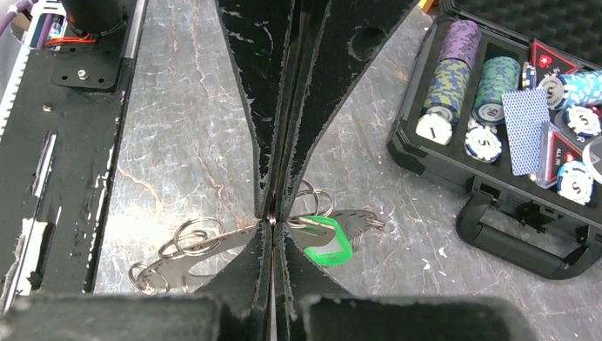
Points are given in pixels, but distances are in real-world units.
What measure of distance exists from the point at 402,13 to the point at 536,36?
1.657 ft

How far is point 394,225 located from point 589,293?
221mm

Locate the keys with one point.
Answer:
(198,258)

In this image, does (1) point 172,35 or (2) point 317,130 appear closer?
(2) point 317,130

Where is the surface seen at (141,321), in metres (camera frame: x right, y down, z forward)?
(-0.014, 0.013, 0.031)

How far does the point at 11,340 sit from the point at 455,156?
404 mm

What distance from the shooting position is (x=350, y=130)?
45.0 cm

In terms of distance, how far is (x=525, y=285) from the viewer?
1.334 ft

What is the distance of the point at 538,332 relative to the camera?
38.7 cm

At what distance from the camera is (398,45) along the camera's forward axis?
0.518 m

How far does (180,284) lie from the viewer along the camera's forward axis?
34.3cm

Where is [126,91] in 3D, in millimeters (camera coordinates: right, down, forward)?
(-201, -91, 423)

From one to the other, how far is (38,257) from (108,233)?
0.065 meters

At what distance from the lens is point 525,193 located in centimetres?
38.3

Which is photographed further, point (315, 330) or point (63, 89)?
point (63, 89)

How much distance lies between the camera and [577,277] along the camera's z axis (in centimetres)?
42.1

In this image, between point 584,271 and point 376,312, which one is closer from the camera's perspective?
point 376,312

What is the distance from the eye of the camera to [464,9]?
18.97 inches
